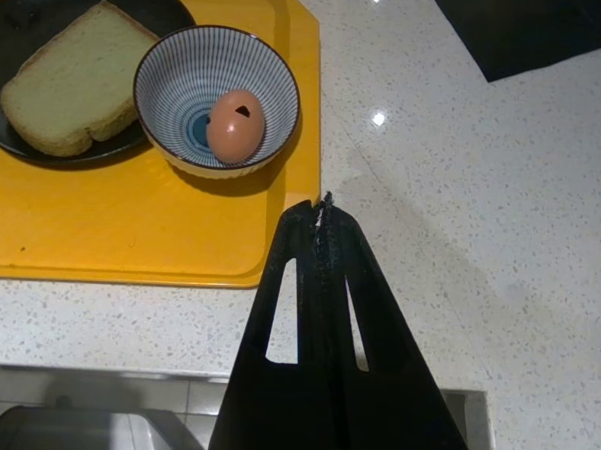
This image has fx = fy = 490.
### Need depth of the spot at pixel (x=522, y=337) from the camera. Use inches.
14.7 inches

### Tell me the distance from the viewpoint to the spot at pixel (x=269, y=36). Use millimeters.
453 millimeters

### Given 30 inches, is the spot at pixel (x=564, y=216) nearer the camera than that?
yes

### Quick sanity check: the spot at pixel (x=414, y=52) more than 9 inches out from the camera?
yes

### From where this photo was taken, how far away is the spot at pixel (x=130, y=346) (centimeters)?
34.1 centimeters

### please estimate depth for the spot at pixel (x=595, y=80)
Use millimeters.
481 millimeters

